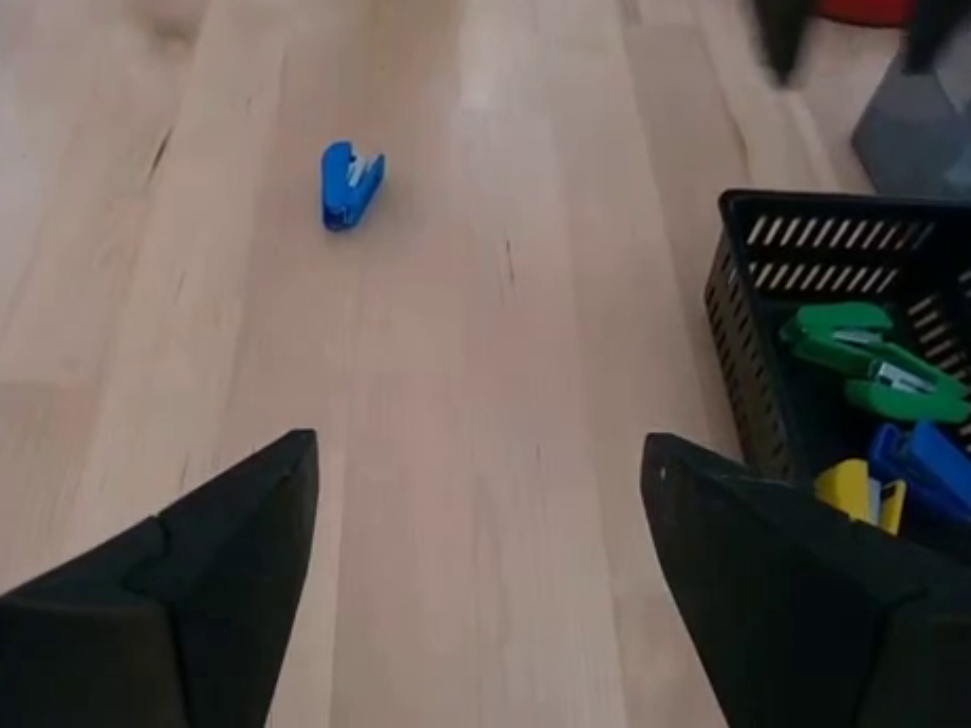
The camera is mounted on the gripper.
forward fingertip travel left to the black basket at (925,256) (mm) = 177
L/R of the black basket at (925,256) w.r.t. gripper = right
